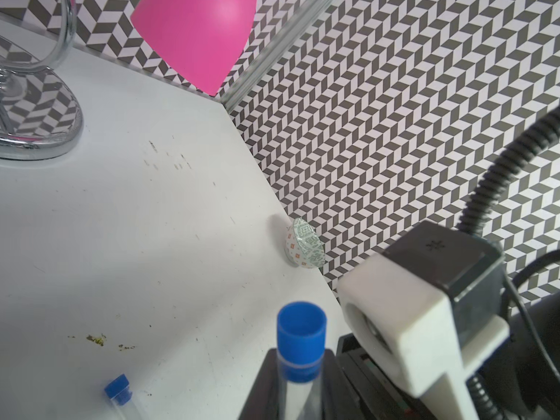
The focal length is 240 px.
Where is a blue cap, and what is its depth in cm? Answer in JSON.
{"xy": [302, 370], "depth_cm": 6.8}
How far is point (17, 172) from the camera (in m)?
0.237
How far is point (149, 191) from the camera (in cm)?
34.7
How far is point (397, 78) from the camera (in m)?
0.570
